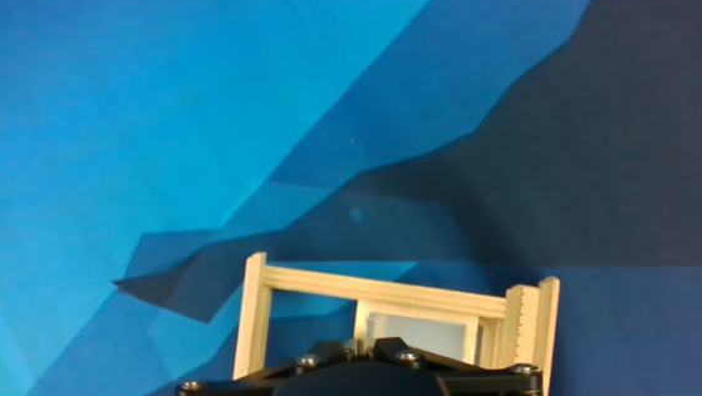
**Question:** Compute the depth of the spot at pixel <185, 162> in camera coordinates. Use centimetres. Number only.
**Answer:** 29.6

**Question:** From the camera, how far is the spot at pixel <572, 287>, in centimetres? Number only.
**Answer:** 28.1

**Question:** At what distance from the camera does the spot at pixel <452, 234> appear, in centimetres? Number only.
**Answer:** 28.5

**Question:** distance from the spot at pixel <185, 162> to the spot at pixel <68, 259>, in centimetres? Number only.
**Answer:** 8.1

**Question:** What's the depth to the spot at pixel <68, 259>, in centimetres? Number only.
**Answer:** 30.4

**Question:** How far away from the viewer does the spot at pixel <293, 191> sit, in centimetres? Number only.
**Answer:** 29.2

**Question:** distance from camera to the spot at pixel <466, 242>, in centimetres? Number only.
**Answer:** 28.5

**Question:** What is the depth value of the spot at pixel <486, 96>, in centimetres? Number only.
**Answer:** 28.2

